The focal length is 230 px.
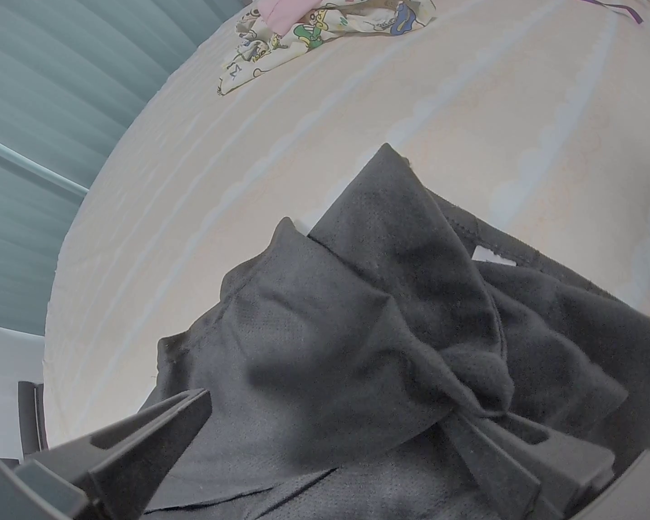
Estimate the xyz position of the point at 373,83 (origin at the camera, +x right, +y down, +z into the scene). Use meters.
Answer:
(0.041, -0.143, 0.165)

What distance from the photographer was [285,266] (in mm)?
124

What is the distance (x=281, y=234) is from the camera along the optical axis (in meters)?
0.14

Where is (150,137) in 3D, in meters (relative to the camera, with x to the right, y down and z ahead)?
(-0.394, -0.287, 0.424)

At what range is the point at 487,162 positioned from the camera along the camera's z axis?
10.9 centimetres

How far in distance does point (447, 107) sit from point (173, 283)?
0.25 metres

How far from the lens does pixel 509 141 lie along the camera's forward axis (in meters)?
0.11

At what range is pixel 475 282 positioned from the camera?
0.262 ft

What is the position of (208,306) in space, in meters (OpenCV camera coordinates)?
(-0.084, 0.033, 0.156)

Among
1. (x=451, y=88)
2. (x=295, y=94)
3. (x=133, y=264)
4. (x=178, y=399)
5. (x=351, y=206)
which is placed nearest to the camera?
(x=178, y=399)

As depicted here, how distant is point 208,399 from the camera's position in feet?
0.26

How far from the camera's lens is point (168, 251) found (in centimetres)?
20.6

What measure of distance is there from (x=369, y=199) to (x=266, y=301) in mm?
74

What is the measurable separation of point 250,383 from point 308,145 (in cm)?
16.3

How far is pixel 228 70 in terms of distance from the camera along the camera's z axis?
0.26 m

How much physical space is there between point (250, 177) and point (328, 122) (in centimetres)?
7.6

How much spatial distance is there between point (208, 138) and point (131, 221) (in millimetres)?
179

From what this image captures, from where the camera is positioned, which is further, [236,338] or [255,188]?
[255,188]

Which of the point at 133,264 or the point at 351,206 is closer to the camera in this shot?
the point at 351,206

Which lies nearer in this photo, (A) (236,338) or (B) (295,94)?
(A) (236,338)

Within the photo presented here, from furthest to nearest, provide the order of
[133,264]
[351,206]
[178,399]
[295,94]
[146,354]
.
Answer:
[133,264] > [295,94] > [146,354] > [351,206] > [178,399]

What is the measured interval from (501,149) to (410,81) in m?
0.09

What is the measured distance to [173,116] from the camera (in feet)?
1.27
